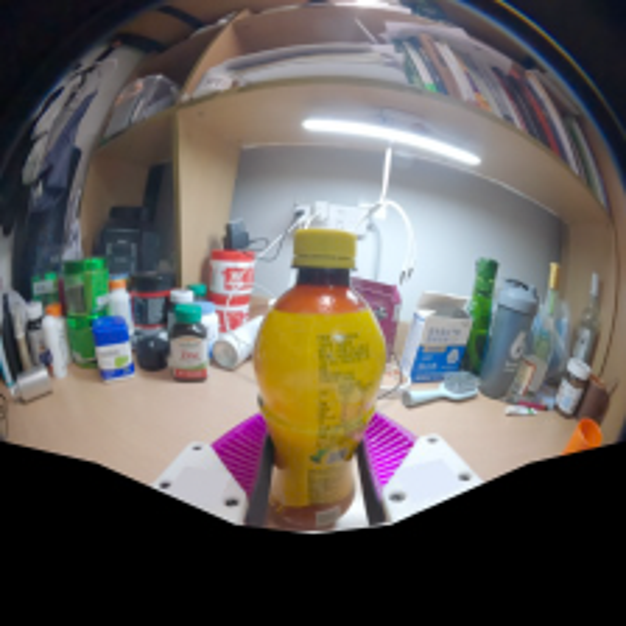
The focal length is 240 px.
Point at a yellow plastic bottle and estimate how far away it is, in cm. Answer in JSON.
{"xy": [319, 347], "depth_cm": 7.4}
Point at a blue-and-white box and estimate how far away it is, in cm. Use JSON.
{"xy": [434, 345], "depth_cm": 39.2}
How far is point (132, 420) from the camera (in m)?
0.205
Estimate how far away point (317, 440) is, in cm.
8.2
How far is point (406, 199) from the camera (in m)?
0.569
